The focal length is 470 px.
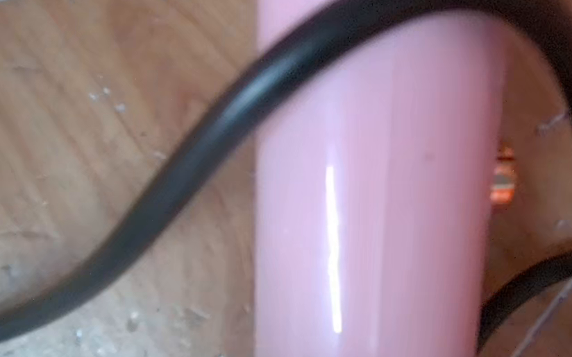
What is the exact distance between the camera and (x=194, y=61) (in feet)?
0.32

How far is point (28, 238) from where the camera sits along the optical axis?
10.2 centimetres

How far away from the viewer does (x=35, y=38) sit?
0.10 metres

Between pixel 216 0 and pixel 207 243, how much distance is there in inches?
1.78

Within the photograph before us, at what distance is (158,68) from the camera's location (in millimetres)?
97

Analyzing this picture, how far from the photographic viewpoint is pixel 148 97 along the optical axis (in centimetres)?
9.8

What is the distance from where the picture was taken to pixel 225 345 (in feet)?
0.33

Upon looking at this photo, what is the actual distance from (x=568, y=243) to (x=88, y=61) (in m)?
0.10

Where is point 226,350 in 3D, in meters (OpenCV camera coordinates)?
(-0.011, 0.034, 0.100)

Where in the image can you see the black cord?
[164, 206]

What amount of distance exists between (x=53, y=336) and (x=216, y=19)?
0.07 metres

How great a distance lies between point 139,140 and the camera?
99 mm

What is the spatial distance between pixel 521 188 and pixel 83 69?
9.1cm

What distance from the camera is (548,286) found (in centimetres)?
9.2

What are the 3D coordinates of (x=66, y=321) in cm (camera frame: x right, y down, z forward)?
(-4.3, 2.7, 10.2)
